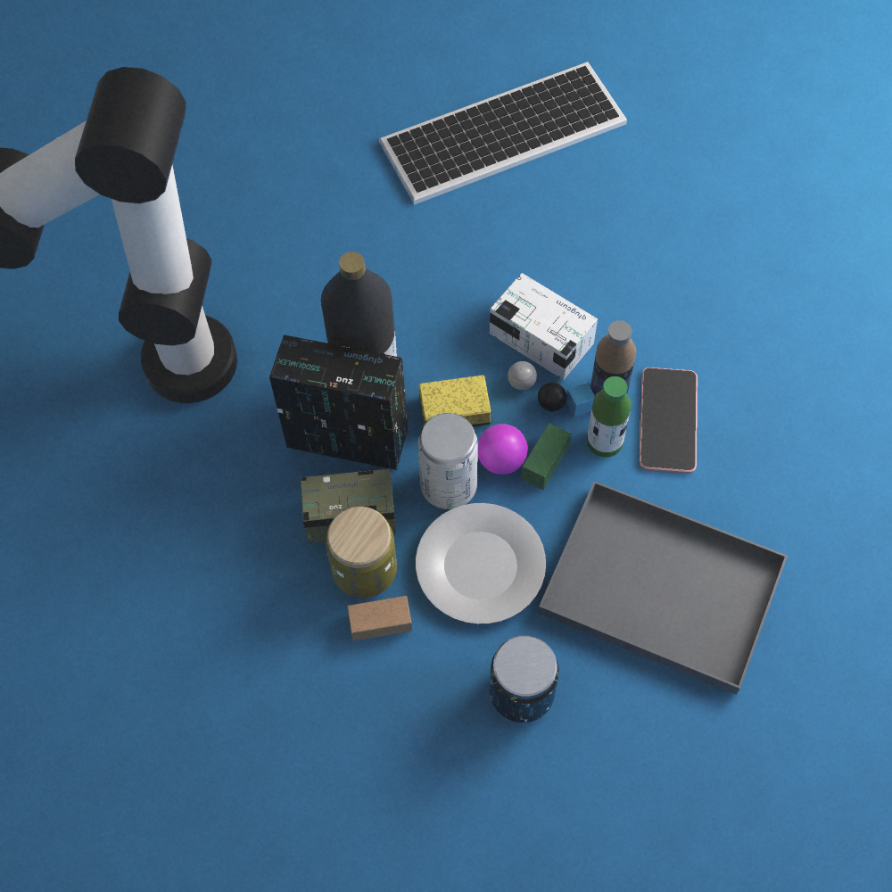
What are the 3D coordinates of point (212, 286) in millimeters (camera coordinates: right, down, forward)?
(-337, -230, 1992)

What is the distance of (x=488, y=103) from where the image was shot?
212.6 centimetres

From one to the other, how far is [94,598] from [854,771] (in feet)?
3.18

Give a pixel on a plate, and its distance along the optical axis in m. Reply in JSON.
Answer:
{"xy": [481, 563], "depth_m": 1.784}

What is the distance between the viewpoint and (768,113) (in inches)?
83.75

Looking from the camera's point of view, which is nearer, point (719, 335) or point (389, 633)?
point (389, 633)

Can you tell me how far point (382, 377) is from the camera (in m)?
1.70

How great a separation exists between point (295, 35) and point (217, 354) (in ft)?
2.05

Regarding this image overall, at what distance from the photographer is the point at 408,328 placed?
195.5 centimetres

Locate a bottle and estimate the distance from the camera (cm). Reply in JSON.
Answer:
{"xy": [609, 418], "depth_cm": 176.4}

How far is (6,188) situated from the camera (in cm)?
158.9

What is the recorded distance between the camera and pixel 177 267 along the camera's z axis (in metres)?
1.68

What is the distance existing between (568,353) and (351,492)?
0.35m

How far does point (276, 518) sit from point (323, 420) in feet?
0.50

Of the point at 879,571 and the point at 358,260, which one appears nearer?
the point at 358,260

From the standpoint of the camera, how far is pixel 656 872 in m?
1.61

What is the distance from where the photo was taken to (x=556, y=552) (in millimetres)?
1794

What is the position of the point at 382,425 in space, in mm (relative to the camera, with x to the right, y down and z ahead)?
(-81, -25, 1746)

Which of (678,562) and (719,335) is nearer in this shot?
(678,562)
